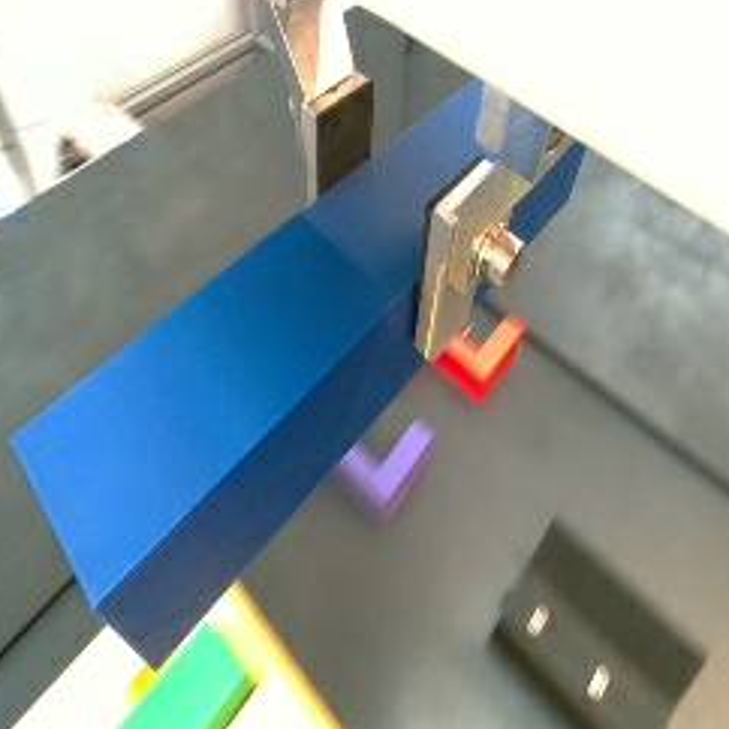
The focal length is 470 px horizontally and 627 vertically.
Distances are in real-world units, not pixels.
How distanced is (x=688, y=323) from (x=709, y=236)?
0.062 metres

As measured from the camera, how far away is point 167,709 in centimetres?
26.9

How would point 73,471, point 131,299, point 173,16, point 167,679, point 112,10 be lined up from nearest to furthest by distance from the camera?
point 73,471 → point 167,679 → point 131,299 → point 112,10 → point 173,16

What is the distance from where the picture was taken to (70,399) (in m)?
0.114

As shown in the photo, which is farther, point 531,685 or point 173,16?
point 173,16

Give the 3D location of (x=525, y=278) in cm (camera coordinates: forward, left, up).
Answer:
(51.7, -17.5, 7.0)

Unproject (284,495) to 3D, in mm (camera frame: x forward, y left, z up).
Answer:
(135, 23, -28)

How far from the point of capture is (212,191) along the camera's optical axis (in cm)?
45.0

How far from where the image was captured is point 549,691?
0.325m

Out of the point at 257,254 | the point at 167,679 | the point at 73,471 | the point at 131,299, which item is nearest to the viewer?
the point at 73,471

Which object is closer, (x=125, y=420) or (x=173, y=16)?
(x=125, y=420)

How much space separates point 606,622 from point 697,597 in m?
0.090

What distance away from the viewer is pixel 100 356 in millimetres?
396

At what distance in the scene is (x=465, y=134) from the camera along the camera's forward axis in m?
0.176

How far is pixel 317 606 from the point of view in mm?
379

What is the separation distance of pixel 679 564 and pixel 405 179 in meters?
0.387

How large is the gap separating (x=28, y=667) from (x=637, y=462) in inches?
21.04

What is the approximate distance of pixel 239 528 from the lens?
123mm

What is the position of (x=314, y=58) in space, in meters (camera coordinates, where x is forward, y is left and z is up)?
(0.143, 0.015, 0.070)

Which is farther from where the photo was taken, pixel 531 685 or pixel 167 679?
pixel 531 685

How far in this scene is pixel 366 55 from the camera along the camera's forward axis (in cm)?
55.5

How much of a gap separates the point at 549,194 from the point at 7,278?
0.390m

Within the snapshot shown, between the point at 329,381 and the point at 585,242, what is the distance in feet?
1.459
